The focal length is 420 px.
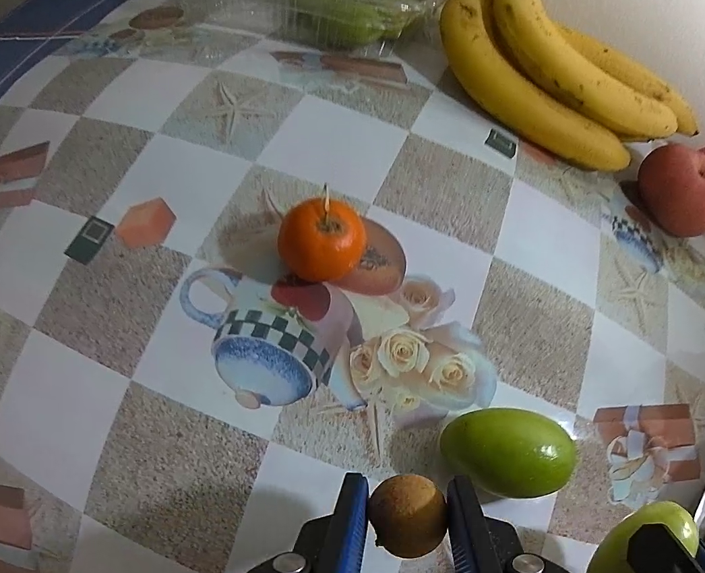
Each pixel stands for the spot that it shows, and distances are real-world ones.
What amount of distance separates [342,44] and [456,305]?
21.3cm

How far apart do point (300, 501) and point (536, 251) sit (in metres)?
0.176

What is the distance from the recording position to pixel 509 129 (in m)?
0.263

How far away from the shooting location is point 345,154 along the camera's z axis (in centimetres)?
22.2

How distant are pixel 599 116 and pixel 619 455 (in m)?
0.217

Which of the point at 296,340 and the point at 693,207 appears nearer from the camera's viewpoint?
the point at 296,340

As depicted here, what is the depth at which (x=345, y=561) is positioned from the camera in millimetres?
71

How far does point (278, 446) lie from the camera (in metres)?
0.155

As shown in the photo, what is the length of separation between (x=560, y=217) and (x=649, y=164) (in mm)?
109

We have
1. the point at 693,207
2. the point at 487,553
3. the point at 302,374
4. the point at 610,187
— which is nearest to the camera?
the point at 487,553

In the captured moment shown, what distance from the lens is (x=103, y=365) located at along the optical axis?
15.8 centimetres

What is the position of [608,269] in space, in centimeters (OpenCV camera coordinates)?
(15.5, -1.7, 22.0)

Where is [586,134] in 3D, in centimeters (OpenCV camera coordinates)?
(15.1, -11.2, 23.6)

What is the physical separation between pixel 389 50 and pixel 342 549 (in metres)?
0.321

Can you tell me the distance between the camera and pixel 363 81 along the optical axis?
25.5 centimetres

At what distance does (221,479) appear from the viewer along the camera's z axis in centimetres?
14.6

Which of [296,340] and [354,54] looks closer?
[296,340]

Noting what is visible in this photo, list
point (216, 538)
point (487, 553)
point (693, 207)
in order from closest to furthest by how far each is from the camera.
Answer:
point (487, 553) → point (216, 538) → point (693, 207)

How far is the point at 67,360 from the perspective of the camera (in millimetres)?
156

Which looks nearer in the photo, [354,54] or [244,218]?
[244,218]

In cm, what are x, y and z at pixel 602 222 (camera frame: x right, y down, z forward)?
(16.2, -5.0, 23.7)

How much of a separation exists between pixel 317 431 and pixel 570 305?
14.8 cm

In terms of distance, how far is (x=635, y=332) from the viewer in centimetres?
20.5
